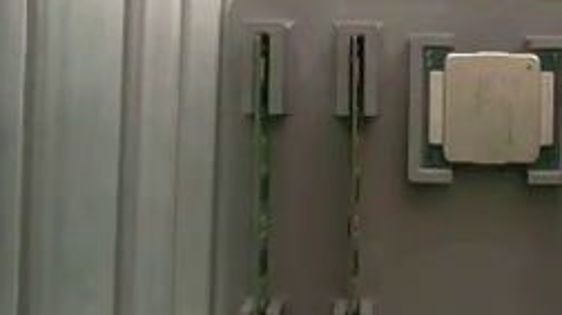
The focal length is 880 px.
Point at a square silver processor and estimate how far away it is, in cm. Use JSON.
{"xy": [489, 101], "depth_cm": 34.4}
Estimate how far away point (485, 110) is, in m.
0.344
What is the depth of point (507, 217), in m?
0.359
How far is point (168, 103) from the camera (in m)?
0.363
